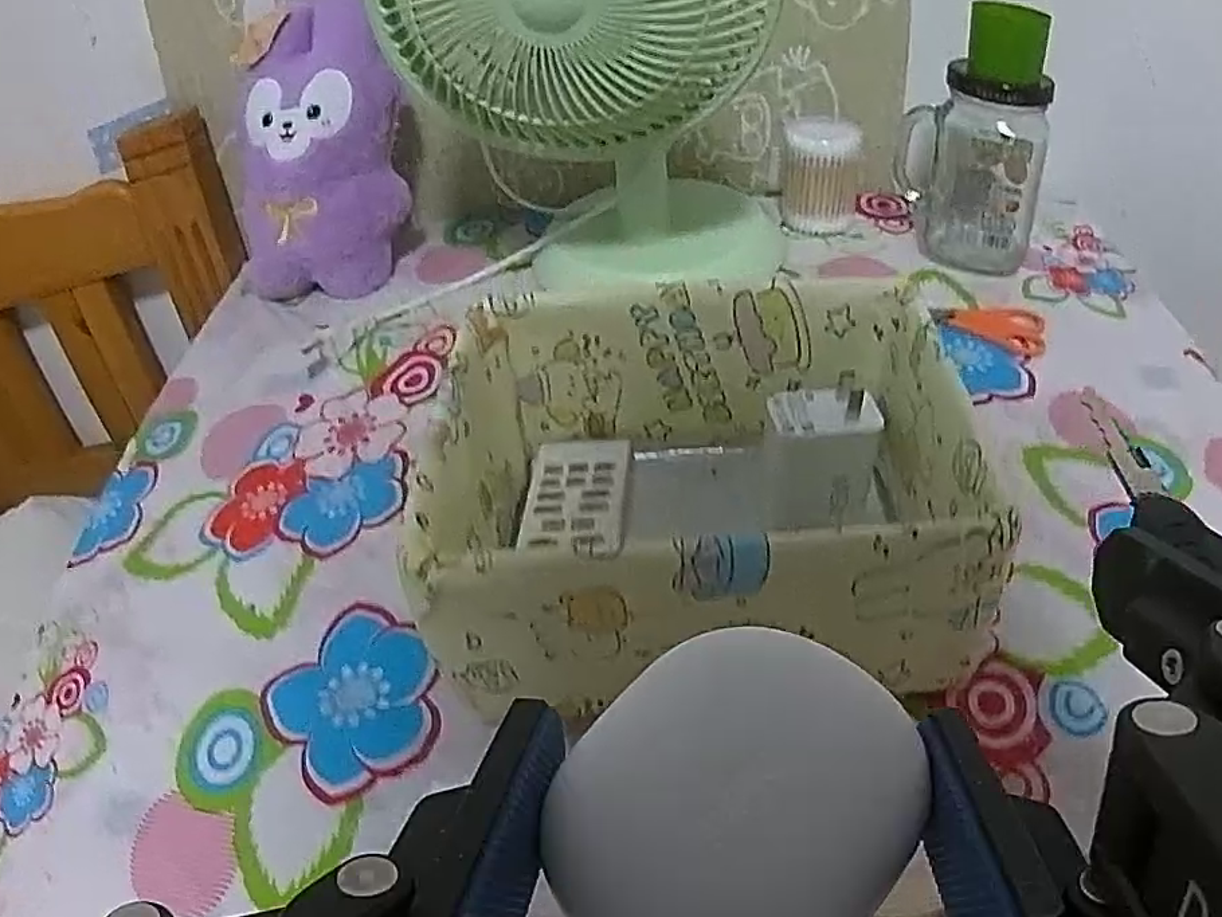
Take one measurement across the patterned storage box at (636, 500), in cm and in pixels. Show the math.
True size: about 19.9 cm
Edges: (407, 519), (991, 471)
Size in the image = sqrt((991 - 407)^2 + (519 - 471)^2) = 586 px
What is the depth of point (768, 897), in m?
0.095
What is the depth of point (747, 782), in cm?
10.3
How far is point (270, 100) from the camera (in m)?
0.471
